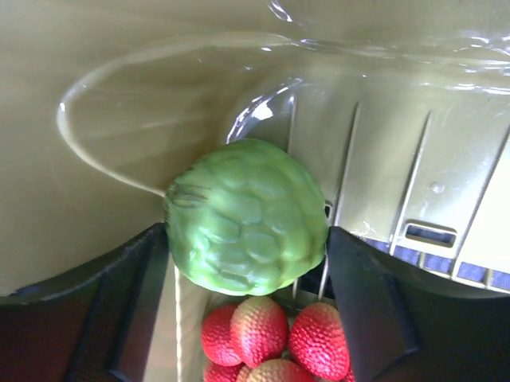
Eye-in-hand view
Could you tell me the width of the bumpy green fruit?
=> 0.067 m
